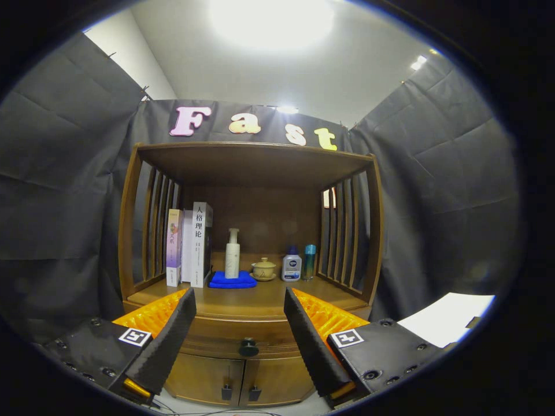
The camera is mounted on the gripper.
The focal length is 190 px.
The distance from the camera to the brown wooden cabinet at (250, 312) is 12.5 inches.
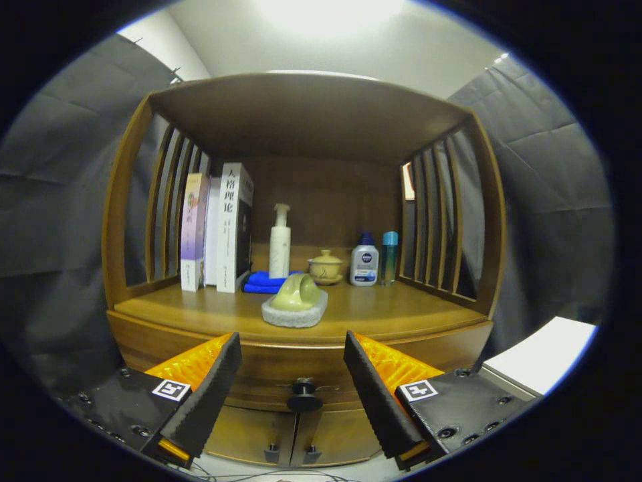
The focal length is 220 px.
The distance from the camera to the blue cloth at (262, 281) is 14.9 inches.
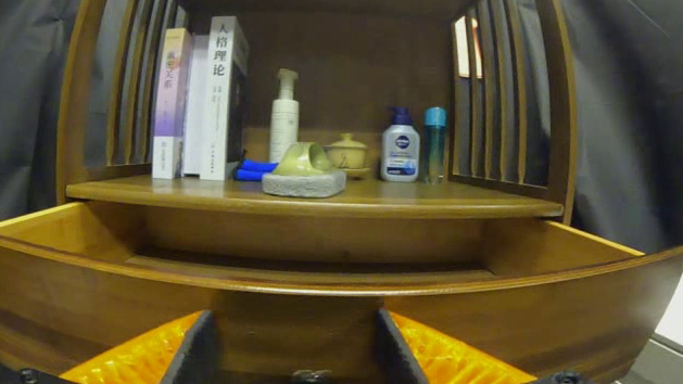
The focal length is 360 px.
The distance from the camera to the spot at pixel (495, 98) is 19.6 inches.
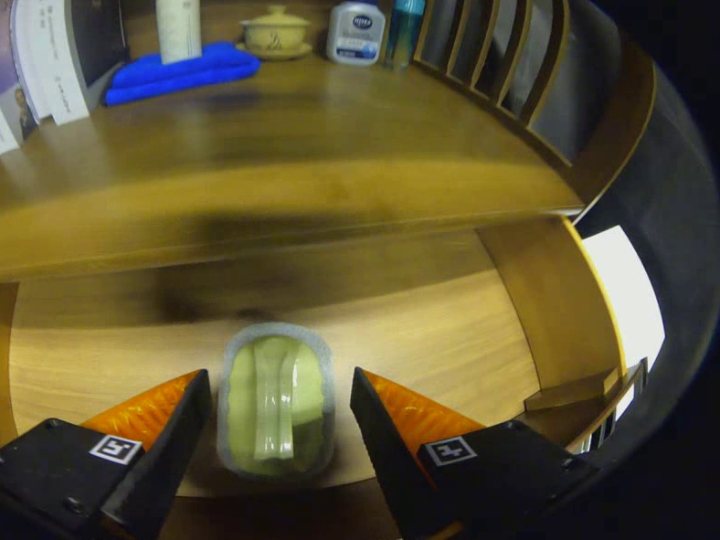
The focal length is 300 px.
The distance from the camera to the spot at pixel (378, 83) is 11.1 inches.
